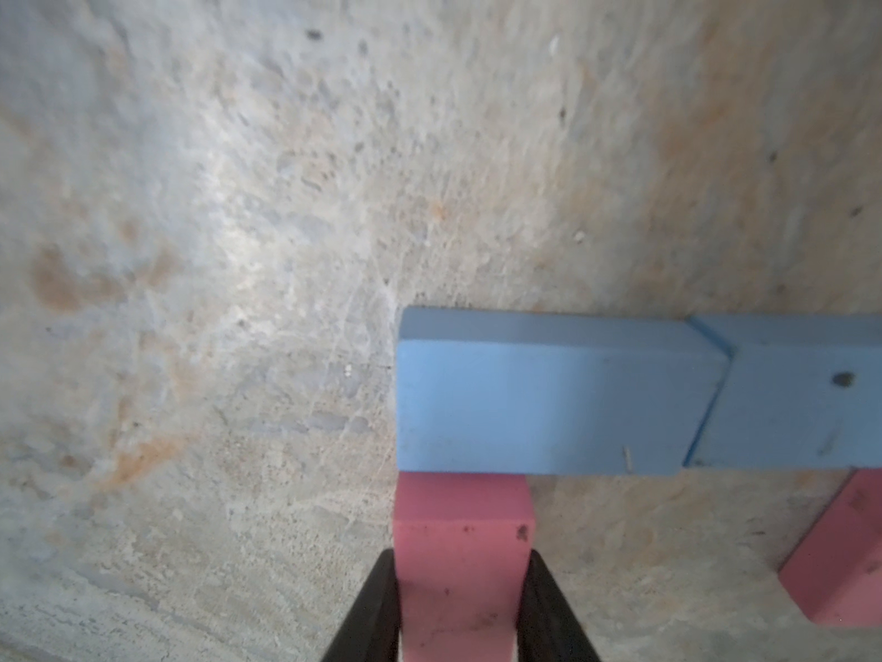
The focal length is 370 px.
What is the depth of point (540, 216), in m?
0.070
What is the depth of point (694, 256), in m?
0.074
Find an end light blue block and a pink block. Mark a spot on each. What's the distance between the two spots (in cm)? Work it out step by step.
End light blue block: at (528, 394), depth ≈ 7.0 cm
Pink block: at (461, 516), depth ≈ 7.4 cm
Gap in the image plane ≈ 2.6 cm
Depth gap = 7.4 − 7.0 = 0.4 cm
Distance = √(gap in the image plane² + depth gap²) = √(2.6² + 0.4²) = 2.6 cm
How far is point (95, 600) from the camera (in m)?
0.118
